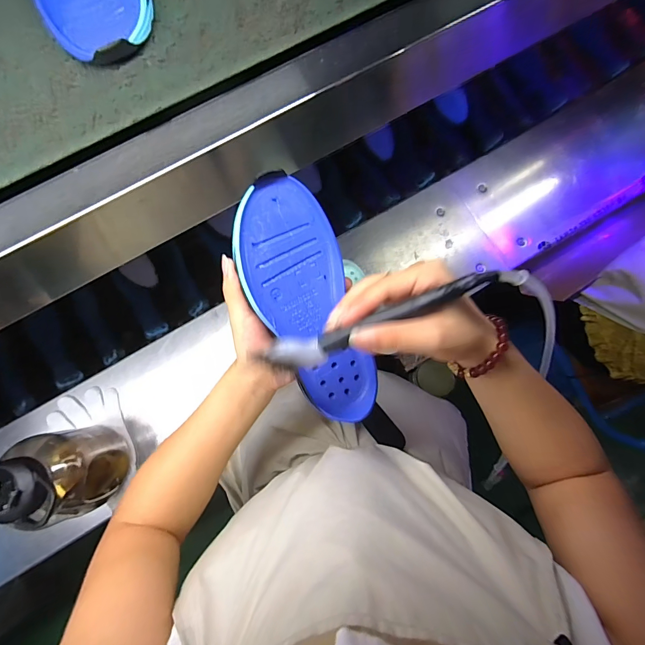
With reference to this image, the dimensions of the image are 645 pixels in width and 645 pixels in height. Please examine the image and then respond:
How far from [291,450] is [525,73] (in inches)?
37.80

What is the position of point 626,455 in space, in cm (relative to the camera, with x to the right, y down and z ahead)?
(118.4, 51.8, 141.9)

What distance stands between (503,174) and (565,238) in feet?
0.61

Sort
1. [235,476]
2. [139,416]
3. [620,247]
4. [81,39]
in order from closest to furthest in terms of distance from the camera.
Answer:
[81,39] < [235,476] < [139,416] < [620,247]

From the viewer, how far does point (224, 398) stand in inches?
13.09

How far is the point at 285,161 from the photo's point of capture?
0.71 metres

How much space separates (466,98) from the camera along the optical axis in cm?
80.4

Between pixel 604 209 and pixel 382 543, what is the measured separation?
0.87 m

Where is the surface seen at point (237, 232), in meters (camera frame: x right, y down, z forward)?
(-0.067, -0.072, 0.292)

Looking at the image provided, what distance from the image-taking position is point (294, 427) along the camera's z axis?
1.514 ft

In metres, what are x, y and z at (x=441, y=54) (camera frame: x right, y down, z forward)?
(0.236, -0.535, 0.725)

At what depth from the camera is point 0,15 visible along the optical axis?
335mm

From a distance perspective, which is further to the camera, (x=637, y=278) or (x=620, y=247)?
(x=620, y=247)

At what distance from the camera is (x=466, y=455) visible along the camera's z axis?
55.8 cm

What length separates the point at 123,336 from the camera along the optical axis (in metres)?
0.73

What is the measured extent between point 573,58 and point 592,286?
0.51m

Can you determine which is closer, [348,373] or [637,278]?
[348,373]

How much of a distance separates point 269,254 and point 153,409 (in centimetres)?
48.1

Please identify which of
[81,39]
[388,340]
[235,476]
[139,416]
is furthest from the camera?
[139,416]

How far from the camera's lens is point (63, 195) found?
296 millimetres

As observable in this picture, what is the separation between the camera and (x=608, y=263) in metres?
0.79

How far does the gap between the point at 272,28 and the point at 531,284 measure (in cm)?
31.7

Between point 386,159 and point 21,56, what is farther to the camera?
point 386,159
